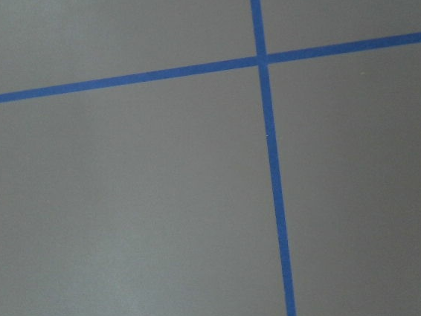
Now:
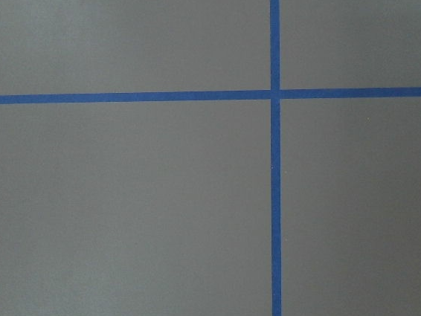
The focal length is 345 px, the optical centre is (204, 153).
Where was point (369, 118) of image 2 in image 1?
[362, 72]
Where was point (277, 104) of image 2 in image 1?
[265, 69]
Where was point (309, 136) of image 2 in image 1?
[301, 98]
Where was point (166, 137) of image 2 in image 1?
[158, 118]
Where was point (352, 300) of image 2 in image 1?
[360, 256]
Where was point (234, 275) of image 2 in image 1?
[241, 243]
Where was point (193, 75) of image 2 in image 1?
[176, 51]
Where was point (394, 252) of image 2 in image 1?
[398, 205]
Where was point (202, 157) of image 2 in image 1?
[196, 132]
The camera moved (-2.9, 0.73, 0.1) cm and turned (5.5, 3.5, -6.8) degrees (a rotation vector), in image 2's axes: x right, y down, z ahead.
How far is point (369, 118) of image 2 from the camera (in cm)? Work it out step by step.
In image 1: (362, 72)
Lens distortion: small
Corrected for the turn = (362, 72) rotated by (-5.5, -3.5, 6.8) degrees = (341, 125)
Shift in x = 341 - 369 = -28 px
Pixels from centre = 341 - 204 = 137 px
Depth = (focal length * move right - pixels from centre * move ahead) / shift = (345 * (-2.9) - 137 * 0.1) / (-28) = (-1000.5 - 13.7) / (-28) = -1014.2 / (-28) = 36.2 cm
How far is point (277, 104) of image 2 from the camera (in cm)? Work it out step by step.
In image 1: (265, 69)
Lens distortion: small
Corrected for the turn = (265, 69) rotated by (-5.5, -3.5, 6.8) degrees = (250, 110)
Shift in x = 250 - 277 = -27 px
Pixels from centre = 250 - 204 = 46 px
Depth = (focal length * move right - pixels from centre * move ahead) / shift = (345 * (-2.9) - 46 * 0.1) / (-27) = (-1000.5 - 4.6) / (-27) = -1005.1 / (-27) = 37.2 cm
